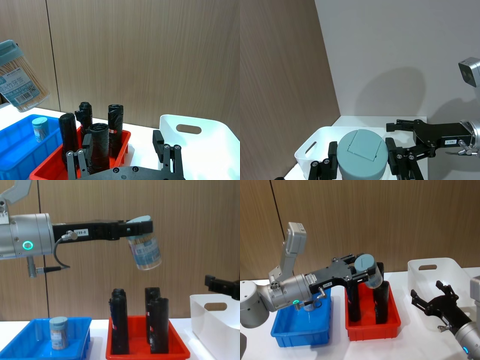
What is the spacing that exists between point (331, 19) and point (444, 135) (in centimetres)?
72.7

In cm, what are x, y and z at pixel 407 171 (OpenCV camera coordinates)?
(4.2, 7.2, 15.0)

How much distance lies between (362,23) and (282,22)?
34.3 cm

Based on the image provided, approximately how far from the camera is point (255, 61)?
53.4 cm

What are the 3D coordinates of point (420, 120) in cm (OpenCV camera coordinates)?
(12.8, 6.6, 36.3)

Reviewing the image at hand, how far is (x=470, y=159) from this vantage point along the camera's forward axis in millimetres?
855

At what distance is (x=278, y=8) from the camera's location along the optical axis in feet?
2.024

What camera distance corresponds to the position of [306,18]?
0.760 m

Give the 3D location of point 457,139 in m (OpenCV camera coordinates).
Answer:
(0.176, 0.089, 0.307)

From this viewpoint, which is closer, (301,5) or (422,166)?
(422,166)

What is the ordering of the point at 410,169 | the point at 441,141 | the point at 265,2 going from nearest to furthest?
the point at 410,169
the point at 441,141
the point at 265,2

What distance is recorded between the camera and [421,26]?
71.5cm

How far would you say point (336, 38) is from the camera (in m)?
0.849

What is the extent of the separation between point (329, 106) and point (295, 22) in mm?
446

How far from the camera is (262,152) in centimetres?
53.9

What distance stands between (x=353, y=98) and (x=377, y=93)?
14.4cm

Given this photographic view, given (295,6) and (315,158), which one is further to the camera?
(295,6)

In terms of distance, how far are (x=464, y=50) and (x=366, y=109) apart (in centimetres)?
53.6

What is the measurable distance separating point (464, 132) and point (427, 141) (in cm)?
7.6

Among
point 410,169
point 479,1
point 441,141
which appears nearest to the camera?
point 410,169

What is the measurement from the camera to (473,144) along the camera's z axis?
12.06 inches

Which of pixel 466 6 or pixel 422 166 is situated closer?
pixel 422 166

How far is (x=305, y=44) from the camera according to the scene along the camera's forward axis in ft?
2.476
